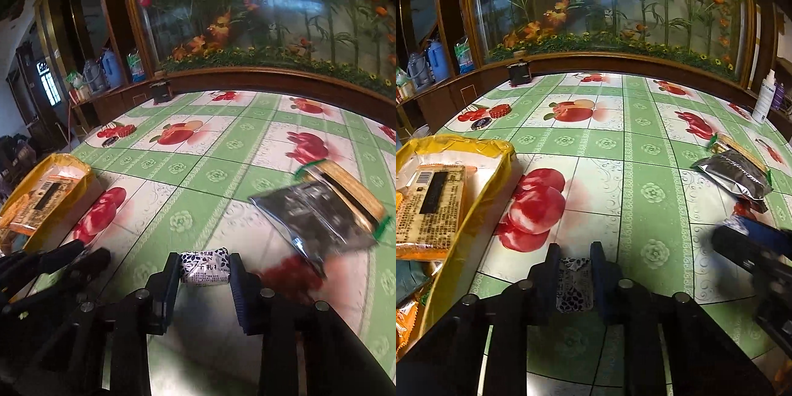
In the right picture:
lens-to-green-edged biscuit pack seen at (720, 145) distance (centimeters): 19.5
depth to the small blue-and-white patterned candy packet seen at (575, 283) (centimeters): 11.0
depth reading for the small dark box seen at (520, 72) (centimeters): 35.9
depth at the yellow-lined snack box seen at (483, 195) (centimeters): 10.9
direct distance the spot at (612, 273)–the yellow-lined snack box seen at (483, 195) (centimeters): 9.4
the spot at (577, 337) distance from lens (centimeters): 9.1
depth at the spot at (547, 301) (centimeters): 7.0
